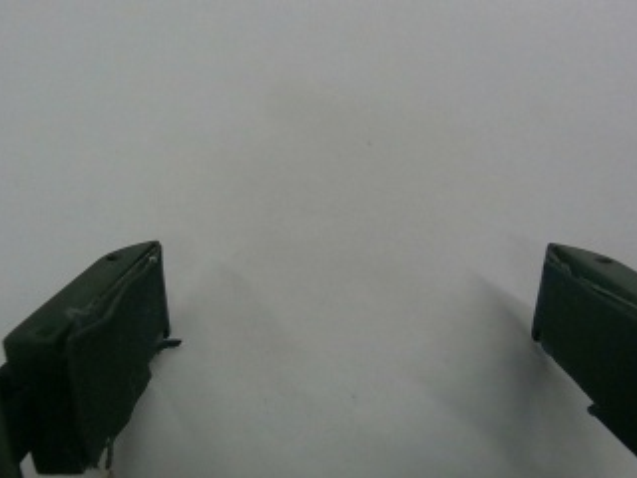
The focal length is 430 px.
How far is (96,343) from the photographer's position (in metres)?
0.063

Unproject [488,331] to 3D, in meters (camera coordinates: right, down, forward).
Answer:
(0.043, 0.023, 0.110)

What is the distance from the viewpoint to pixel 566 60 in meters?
0.155

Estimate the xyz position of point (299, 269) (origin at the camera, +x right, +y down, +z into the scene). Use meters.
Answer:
(-0.005, 0.008, 0.115)

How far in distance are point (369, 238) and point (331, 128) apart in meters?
0.040

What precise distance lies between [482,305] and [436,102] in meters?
0.070

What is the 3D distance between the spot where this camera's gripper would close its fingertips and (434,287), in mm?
24

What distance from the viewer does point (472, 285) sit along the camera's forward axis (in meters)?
0.115

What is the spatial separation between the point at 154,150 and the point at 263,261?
0.051 metres

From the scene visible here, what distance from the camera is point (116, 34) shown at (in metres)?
0.153

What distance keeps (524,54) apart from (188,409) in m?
0.159

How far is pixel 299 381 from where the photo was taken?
0.336ft

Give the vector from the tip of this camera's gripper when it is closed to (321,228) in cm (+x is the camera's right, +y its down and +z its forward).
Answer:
(-0.7, -0.9, 0.8)

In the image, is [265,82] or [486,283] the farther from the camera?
[265,82]

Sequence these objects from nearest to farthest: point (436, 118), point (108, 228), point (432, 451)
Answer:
point (432, 451)
point (108, 228)
point (436, 118)

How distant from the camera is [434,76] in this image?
5.87 inches

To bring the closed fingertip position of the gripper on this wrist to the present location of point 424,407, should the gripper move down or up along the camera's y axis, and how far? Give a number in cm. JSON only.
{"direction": "down", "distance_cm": 3.3}

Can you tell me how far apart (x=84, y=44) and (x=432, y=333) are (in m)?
0.150

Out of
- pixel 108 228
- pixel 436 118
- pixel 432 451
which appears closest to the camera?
pixel 432 451

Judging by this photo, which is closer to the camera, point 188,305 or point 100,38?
point 188,305

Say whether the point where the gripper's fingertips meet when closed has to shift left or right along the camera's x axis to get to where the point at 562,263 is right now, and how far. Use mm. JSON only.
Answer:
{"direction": "right", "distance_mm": 38}

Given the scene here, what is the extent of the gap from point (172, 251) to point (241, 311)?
2.6 centimetres

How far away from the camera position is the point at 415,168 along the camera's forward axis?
0.429ft

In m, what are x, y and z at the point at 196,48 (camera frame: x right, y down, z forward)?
(-0.043, -0.067, 0.151)

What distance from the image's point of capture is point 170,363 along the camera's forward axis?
103mm

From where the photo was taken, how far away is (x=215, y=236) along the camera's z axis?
0.389 ft
